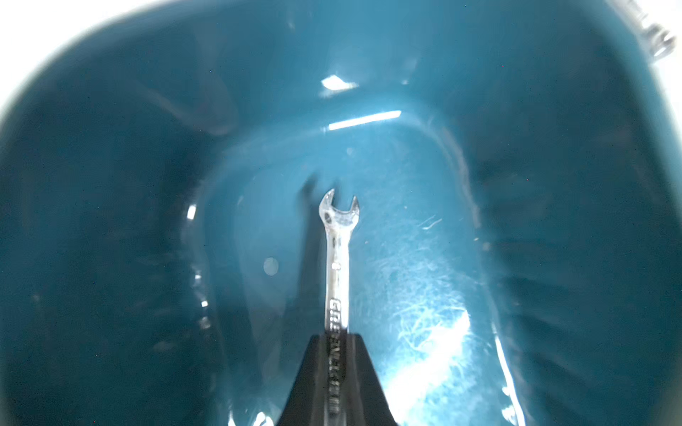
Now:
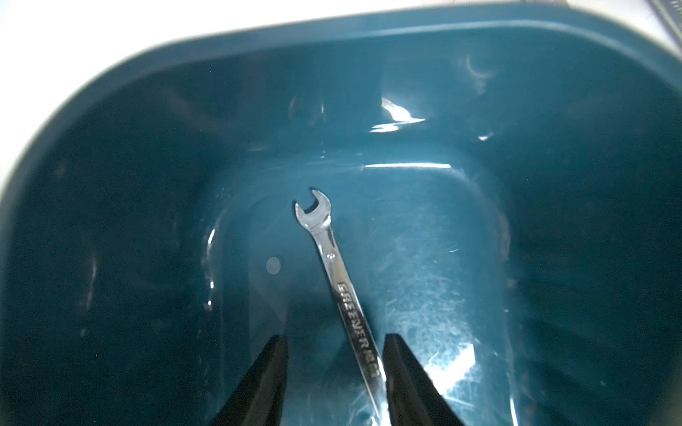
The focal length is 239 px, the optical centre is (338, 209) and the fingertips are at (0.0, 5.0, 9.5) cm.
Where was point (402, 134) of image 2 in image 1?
[352, 92]
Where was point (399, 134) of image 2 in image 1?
[349, 92]
